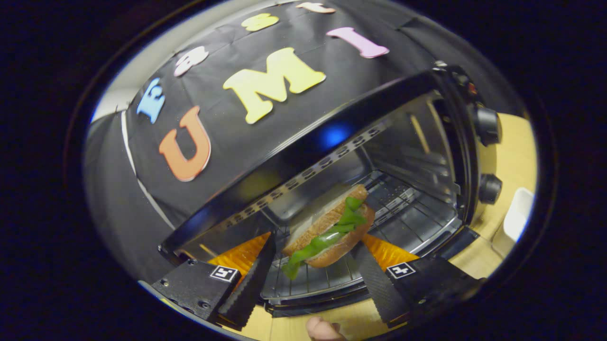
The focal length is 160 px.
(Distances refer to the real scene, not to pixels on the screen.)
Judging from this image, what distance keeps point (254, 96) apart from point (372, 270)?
0.618m

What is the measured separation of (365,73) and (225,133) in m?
0.603

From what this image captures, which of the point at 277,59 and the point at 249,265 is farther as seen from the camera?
the point at 277,59

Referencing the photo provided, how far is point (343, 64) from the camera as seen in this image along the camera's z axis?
0.447 metres

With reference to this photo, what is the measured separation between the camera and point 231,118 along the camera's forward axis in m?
0.486

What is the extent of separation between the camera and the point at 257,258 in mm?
92

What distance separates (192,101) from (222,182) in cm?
44.6

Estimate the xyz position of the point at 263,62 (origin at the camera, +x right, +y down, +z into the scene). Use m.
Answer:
(-0.175, -0.531, 0.464)

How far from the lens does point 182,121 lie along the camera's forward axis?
460 millimetres

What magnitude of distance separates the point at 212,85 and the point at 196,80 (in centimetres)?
13.5

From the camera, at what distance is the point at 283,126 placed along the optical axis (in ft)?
1.635

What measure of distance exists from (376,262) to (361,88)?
0.612 meters

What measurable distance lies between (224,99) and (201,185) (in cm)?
38.5

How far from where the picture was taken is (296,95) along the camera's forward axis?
19.17 inches

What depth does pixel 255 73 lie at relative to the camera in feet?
1.535

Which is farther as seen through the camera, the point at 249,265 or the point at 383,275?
the point at 249,265

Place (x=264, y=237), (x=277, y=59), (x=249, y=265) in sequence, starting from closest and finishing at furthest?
(x=249, y=265)
(x=264, y=237)
(x=277, y=59)

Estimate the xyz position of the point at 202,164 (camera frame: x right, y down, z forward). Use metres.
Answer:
(-0.388, -0.041, 0.489)

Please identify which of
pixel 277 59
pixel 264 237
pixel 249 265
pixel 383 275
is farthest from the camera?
pixel 277 59

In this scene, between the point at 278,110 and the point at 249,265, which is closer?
the point at 249,265

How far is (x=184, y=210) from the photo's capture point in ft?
1.426

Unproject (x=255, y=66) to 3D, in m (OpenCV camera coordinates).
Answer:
(-0.207, -0.510, 0.462)

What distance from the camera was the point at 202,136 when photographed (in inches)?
19.06
